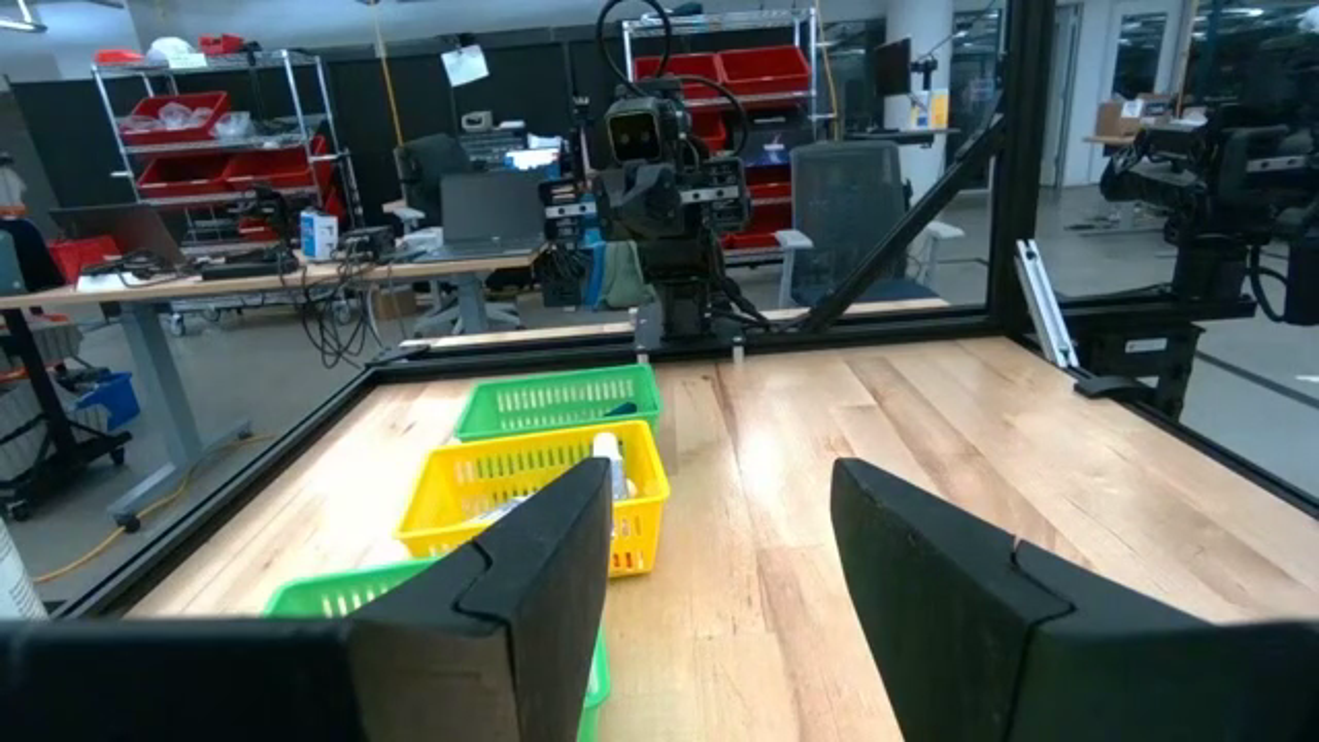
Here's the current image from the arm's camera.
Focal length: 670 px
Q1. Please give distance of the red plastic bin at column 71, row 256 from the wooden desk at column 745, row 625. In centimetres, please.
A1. 277.0 cm.

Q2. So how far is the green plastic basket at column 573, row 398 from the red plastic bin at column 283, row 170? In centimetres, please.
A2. 418.0 cm.

